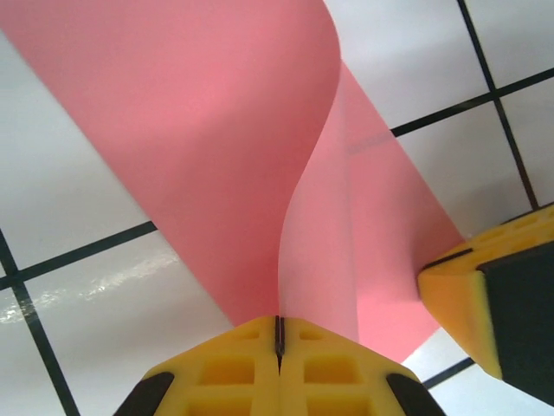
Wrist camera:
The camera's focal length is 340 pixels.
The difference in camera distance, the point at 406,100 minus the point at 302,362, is 0.073 metres.
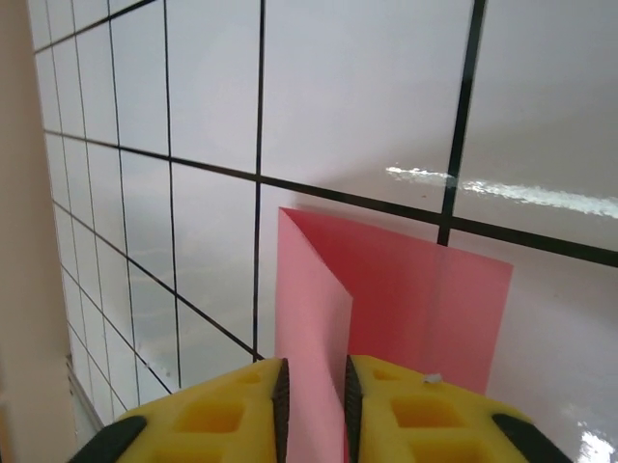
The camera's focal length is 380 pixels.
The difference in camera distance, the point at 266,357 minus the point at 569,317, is 0.110 metres.
